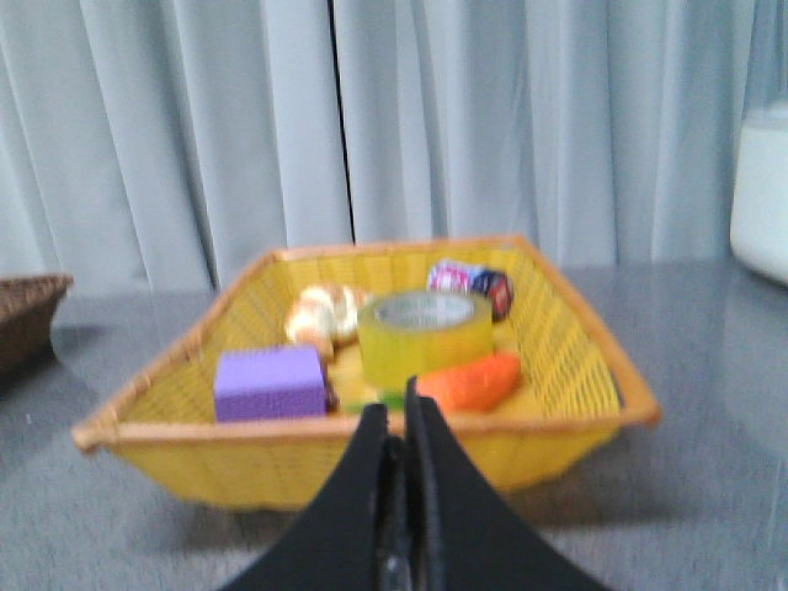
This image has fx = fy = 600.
1. If a scanner moves across this frame left to right, which of the carrot or the purple block at x=264, y=382 gets scanned earlier? Return JSON.
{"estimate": "the purple block"}
2. Does nudging the purple block at x=264, y=382 toward the right edge of the picture mean closing in on the carrot sideways? Return JSON.
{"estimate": "yes"}
